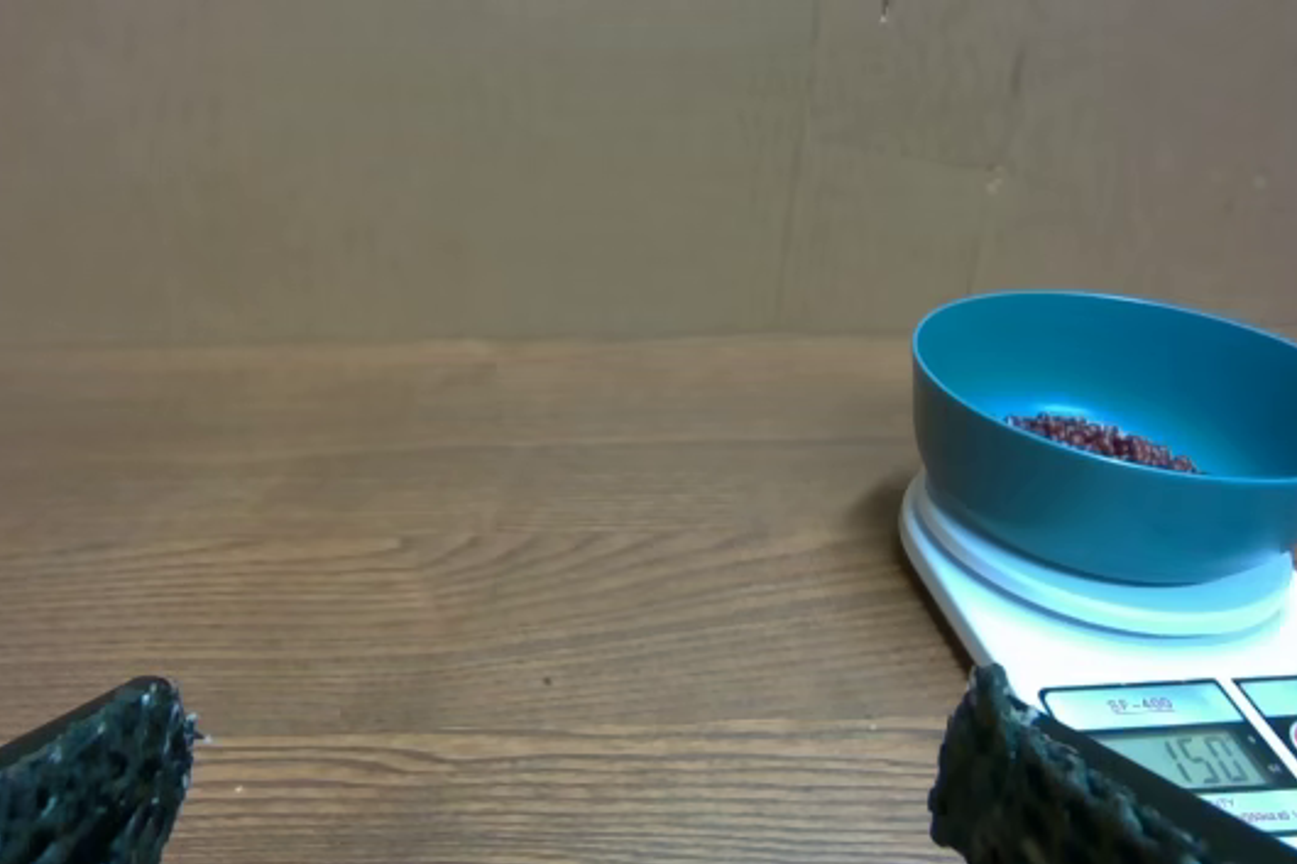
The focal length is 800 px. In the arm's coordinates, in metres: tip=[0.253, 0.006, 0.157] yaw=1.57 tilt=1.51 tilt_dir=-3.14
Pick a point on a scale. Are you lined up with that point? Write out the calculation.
Scale: pixel (1197, 671)
Spot straight below the gripper: below the picture
Gap right in the picture ≈ 0.228 m
Gap up in the picture ≈ 0.144 m
Picture right, in the arm's axes = (cos(yaw), sin(yaw)) = (cos(1.57), sin(1.57)) = (0.001, 1.000)
Picture up, in the arm's axes = (-sin(yaw), cos(yaw)) = (-1.000, 0.001)
Move = gap right × picture right + gap up × picture up = 0.228 × (0.001, 1.000) + 0.144 × (-1.000, 0.001) = (-0.144, 0.228) m
New position = tip + move = (0.253, 0.006) + (-0.144, 0.228) = (0.109, 0.234) m
Distance to move = √((-0.144)² + 0.228²) = 0.270 m
Lined up (within 0.02 m)? 0.270 ≥ 0.02, so no
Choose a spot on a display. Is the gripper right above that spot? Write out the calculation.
Display: pixel (1197, 757)
Spot straight below the gripper: below the picture
Gap right in the picture ≈ 0.209 m
Gap up in the picture ≈ 0.112 m
Picture right, in the arm's axes = (cos(yaw), sin(yaw)) = (cos(1.57), sin(1.57)) = (0.001, 1.000)
Picture up, in the arm's axes = (-sin(yaw), cos(yaw)) = (-1.000, 0.001)
Move = gap right × picture right + gap up × picture up = 0.209 × (0.001, 1.000) + 0.112 × (-1.000, 0.001) = (-0.112, 0.209) m
New position = tip + move = (0.253, 0.006) + (-0.112, 0.209) = (0.141, 0.215) m
Distance to move = √((-0.112)² + 0.209²) = 0.237 m
Lined up (within 0.02 m)? 0.237 ≥ 0.02, so no
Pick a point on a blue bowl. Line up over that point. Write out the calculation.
Blue bowl: pixel (1153, 368)
Spot straight below the gripper: below the picture
Gap right in the picture ≈ 0.279 m
Gap up in the picture ≈ 0.285 m
Picture right, in the arm's axes = (cos(yaw), sin(yaw)) = (cos(1.57), sin(1.57)) = (0.001, 1.000)
Picture up, in the arm's axes = (-sin(yaw), cos(yaw)) = (-1.000, 0.001)
Move = gap right × picture right + gap up × picture up = 0.279 × (0.001, 1.000) + 0.285 × (-1.000, 0.001) = (-0.285, 0.279) m
New position = tip + move = (0.253, 0.006) + (-0.285, 0.279) = (-0.032, 0.285) m
Distance to move = √((-0.285)² + 0.279²) = 0.399 m
Lined up already (within 0.02 m)? 0.399 ≥ 0.02, so no
